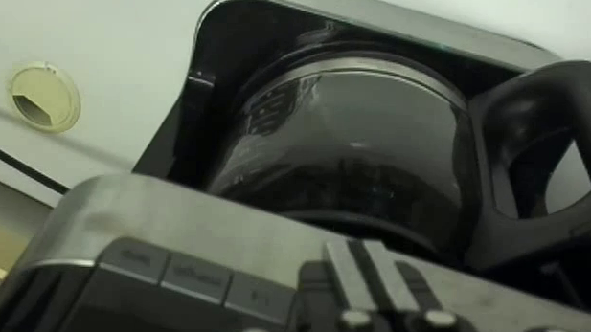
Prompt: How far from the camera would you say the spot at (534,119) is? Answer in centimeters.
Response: 34.5cm.

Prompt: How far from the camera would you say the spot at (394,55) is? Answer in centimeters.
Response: 37.1cm.

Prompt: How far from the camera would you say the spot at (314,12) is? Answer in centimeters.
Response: 37.6cm.

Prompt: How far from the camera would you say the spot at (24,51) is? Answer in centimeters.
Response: 62.2cm.

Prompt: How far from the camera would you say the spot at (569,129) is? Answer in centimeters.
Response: 33.4cm.

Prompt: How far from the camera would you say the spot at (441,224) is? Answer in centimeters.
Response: 28.1cm.

